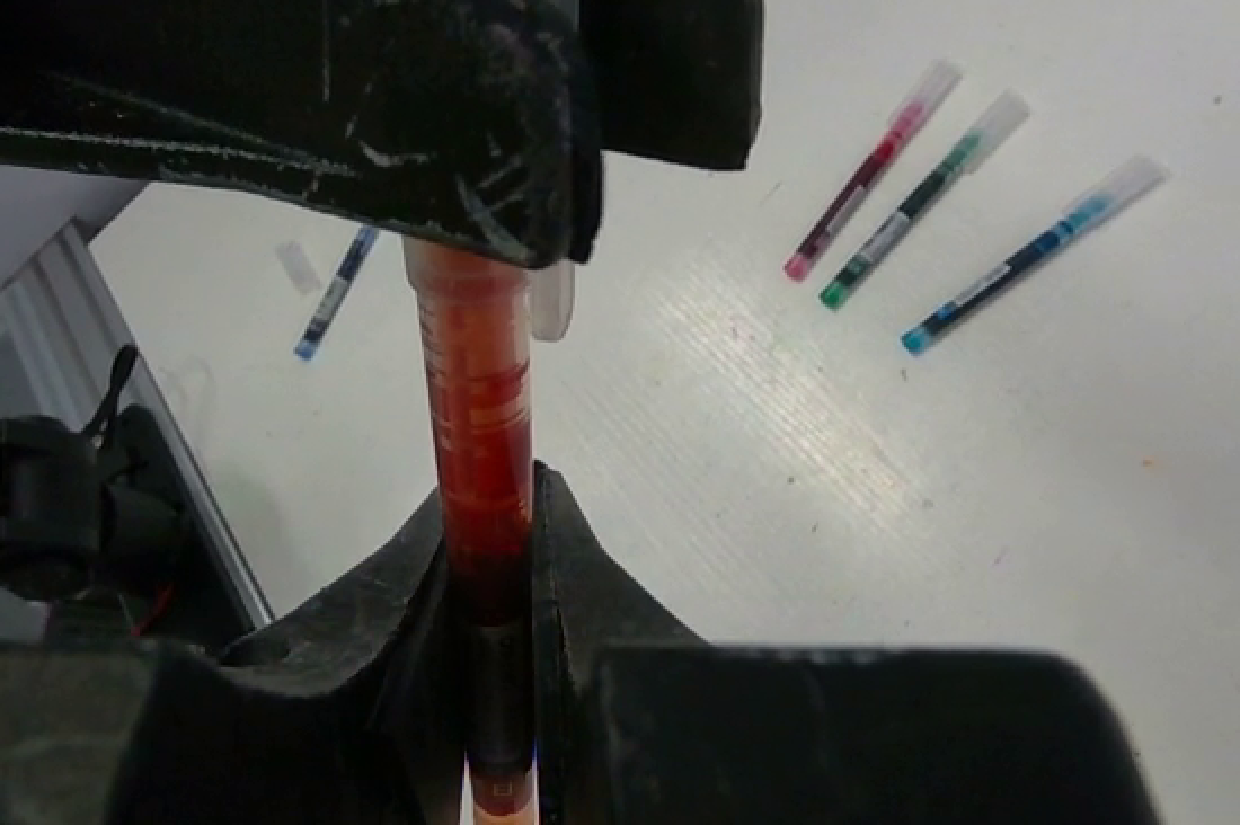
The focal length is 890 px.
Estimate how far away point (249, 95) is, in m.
0.062
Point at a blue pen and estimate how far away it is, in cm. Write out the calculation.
Position in the image: (1141, 174)
Endpoints: (902, 343), (1154, 165)
Size in the image = √((1154 - 902)² + (343 - 165)²) = 309 px
Real size ≈ 14.4 cm
Distance = focal length · real size / size in the image = 890 · 14.4 / 309 = 41.5 cm
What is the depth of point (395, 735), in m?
0.067
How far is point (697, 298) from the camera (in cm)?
48.7
